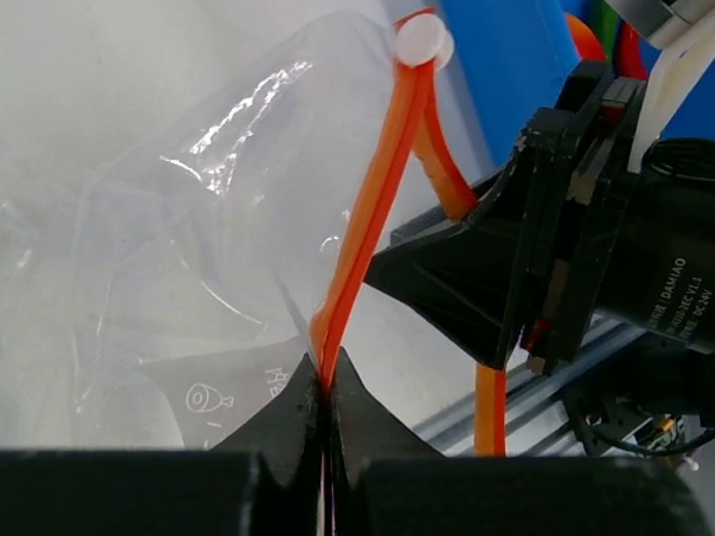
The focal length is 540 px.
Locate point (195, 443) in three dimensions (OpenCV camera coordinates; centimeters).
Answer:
(-10.6, 11.5, 34.4)

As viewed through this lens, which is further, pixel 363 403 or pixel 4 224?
pixel 4 224

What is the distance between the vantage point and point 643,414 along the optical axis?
0.528 meters

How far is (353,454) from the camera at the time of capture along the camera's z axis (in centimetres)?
7.7

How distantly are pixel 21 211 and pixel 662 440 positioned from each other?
59.4 centimetres

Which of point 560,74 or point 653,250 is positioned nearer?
point 653,250

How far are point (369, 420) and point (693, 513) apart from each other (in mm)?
65

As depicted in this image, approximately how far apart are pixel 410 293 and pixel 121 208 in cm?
22.2

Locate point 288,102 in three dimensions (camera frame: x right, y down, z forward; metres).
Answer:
(-0.056, -0.132, 0.436)

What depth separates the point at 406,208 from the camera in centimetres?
46.9

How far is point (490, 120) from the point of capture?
513mm

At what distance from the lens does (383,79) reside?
488 millimetres

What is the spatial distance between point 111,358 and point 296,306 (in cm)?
12.9

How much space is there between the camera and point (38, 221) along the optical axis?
331 mm

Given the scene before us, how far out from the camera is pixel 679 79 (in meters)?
0.162

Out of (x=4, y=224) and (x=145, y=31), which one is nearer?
(x=4, y=224)

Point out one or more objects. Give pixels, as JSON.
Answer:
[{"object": "zipper", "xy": [368, 222]}]

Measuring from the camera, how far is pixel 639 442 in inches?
20.83
